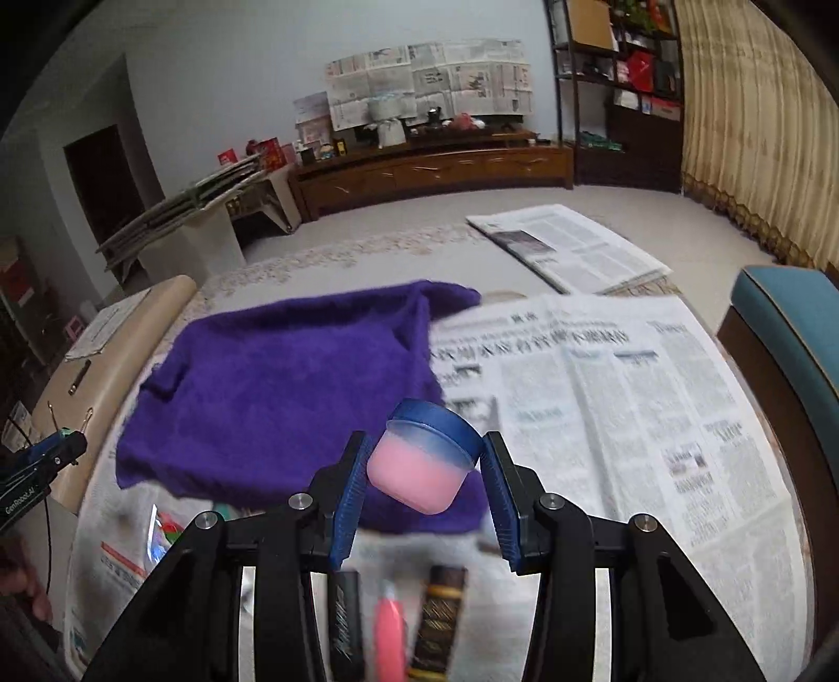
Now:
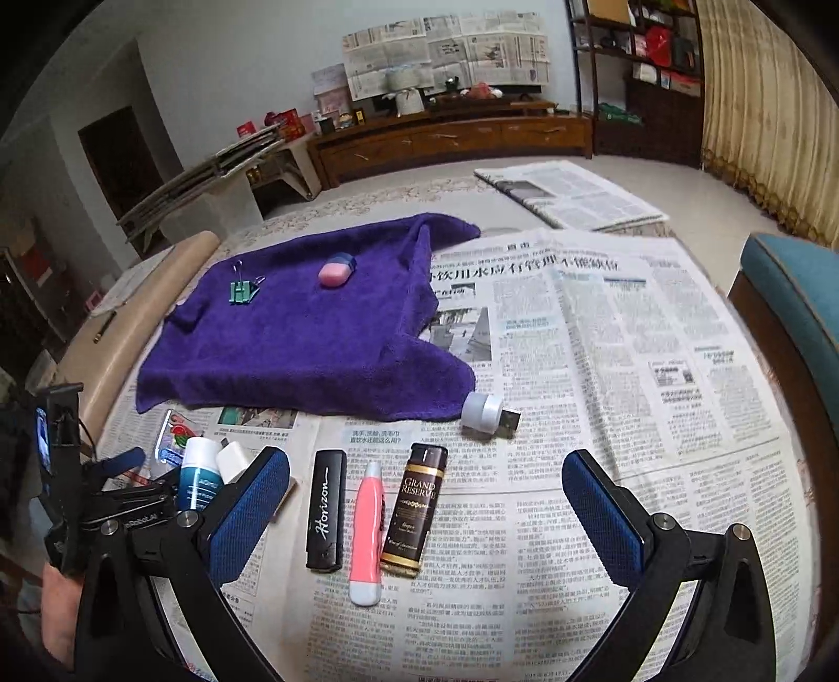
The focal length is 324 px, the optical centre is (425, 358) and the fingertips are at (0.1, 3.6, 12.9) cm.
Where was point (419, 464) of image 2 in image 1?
[439, 586]
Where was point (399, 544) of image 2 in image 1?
[425, 661]
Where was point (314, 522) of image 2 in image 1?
[335, 642]
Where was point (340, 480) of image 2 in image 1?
[357, 601]
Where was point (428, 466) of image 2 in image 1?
[449, 587]
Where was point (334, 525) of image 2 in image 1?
[356, 644]
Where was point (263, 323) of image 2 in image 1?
[248, 400]
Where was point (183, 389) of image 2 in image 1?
[164, 478]
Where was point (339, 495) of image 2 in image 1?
[358, 615]
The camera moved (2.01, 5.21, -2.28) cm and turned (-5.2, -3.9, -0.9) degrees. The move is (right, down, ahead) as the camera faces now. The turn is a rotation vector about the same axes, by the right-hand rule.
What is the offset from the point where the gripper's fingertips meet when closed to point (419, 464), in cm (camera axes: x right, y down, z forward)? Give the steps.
Same point in image 1: (439, 586)
Lens distortion: too large to triangulate
Depth ~ 18.3 cm
Right of the camera ~ -0.4 cm
Down from the camera ~ 6.2 cm
From the fingertips = (right, down, depth) - fingertips = (-0.4, 6.2, 18.3) - (0.1, 3.6, 12.9) = (-0.5, 2.6, 5.4) cm
Is that point where the fingertips would close? no
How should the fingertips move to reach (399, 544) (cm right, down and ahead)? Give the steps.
Same point in image 1: (425, 661)
Lens distortion: too large to triangulate
Depth ~ 15.4 cm
Right of the camera ~ -1.4 cm
Down from the camera ~ 10.1 cm
From the fingertips = (right, down, depth) - fingertips = (-1.4, 10.1, 15.4) - (0.1, 3.6, 12.9) = (-1.5, 6.5, 2.5) cm
Is that point where the fingertips would close? no
